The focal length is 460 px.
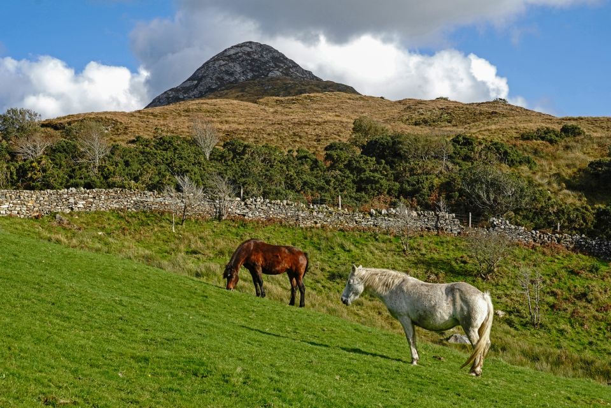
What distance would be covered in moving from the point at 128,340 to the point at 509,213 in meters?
42.0

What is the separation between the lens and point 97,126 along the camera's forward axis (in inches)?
2785

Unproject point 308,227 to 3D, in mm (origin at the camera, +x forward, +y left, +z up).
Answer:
(41656, -260, -2109)

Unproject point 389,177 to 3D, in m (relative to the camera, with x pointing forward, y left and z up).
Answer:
(56.88, -10.45, 3.27)

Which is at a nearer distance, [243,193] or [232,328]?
[232,328]

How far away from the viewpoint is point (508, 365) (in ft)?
55.7

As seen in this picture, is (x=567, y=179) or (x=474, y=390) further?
(x=567, y=179)

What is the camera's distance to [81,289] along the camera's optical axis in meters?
15.7

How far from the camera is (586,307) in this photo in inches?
1197

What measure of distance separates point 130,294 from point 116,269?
4.19m

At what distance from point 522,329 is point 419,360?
52.2 ft

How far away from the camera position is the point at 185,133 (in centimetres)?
7556

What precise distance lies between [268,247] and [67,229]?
1945 centimetres

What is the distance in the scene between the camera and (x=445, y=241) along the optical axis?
4112 cm

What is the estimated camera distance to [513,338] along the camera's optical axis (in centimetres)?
2503

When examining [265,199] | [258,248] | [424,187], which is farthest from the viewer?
[424,187]

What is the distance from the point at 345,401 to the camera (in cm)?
936

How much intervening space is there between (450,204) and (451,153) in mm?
18380

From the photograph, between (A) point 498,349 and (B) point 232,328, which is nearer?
(B) point 232,328

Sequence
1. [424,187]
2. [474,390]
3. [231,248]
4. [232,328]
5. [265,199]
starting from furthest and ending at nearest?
[424,187] → [265,199] → [231,248] → [232,328] → [474,390]

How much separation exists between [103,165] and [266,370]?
44.4 metres

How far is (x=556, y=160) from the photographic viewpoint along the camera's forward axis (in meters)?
64.3

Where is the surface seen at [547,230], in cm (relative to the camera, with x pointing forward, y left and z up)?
(4238, -2236, -244)
